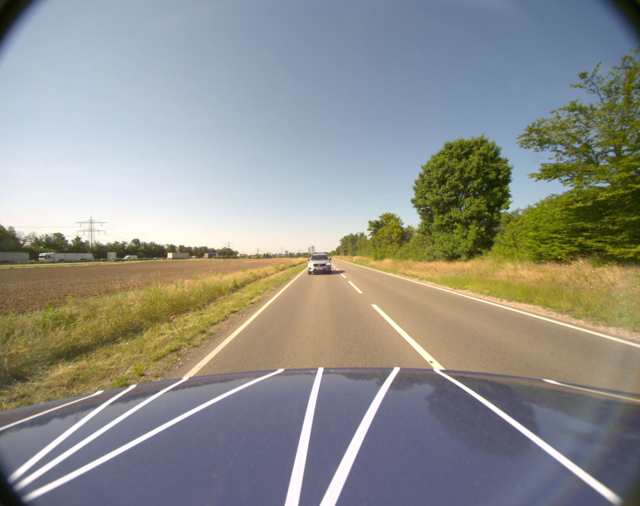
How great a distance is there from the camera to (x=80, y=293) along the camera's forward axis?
1195cm

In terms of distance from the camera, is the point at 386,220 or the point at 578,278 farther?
the point at 386,220

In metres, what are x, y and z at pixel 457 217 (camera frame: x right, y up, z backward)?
(8.46, 2.35, -13.97)

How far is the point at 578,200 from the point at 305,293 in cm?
1041

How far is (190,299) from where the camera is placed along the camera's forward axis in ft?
26.2

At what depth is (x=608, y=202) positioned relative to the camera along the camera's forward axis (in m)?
7.88

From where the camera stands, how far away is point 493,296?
7.86 meters

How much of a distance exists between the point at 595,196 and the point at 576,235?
9.30ft

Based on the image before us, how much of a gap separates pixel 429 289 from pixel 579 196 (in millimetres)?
5522

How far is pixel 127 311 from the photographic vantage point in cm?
605

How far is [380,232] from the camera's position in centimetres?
3287

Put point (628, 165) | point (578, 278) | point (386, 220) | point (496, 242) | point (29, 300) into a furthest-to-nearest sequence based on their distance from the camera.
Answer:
point (386, 220), point (496, 242), point (29, 300), point (578, 278), point (628, 165)

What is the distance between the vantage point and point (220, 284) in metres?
10.2

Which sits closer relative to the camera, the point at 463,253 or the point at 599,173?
the point at 599,173

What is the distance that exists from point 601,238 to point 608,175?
2.22m

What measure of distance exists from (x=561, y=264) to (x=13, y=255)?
418 feet

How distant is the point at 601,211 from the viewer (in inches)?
309

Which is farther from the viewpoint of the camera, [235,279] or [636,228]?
[235,279]

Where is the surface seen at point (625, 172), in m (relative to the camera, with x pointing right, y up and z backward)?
(8.93, 2.44, -6.60)

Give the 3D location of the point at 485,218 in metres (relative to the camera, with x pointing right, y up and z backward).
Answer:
(10.01, 2.25, -13.74)

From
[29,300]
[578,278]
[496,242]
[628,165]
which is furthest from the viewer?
[496,242]

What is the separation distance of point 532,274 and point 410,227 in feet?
90.2

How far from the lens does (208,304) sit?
831cm
